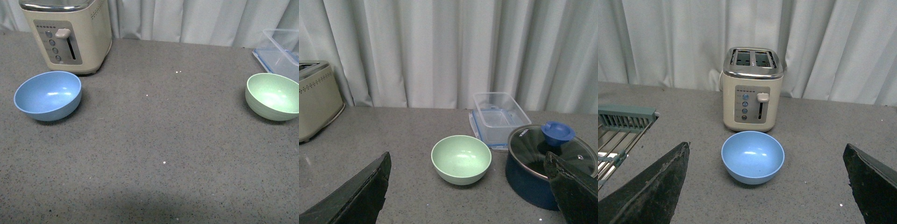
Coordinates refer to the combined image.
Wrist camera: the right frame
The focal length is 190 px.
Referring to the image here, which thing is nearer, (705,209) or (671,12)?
(705,209)

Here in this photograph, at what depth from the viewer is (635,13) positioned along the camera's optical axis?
605mm

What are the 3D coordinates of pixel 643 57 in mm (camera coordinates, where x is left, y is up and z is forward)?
(386, 215, 691)

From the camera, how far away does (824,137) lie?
0.545 metres

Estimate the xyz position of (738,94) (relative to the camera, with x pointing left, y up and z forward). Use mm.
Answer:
(23, 48, 455)

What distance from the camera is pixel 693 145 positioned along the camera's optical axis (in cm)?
48.2

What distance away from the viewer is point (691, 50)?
67.5 centimetres

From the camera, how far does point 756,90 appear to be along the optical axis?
446 millimetres

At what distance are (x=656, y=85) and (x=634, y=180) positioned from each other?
2.564 feet

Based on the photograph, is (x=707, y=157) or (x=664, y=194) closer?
(x=664, y=194)

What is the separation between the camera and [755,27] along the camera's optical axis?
613mm

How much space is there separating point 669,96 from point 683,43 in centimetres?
19.8

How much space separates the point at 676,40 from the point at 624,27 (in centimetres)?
19.2

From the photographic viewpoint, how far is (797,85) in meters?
0.710

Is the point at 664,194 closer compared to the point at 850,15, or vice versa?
the point at 664,194

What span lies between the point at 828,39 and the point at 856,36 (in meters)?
0.096

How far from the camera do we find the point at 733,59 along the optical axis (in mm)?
524
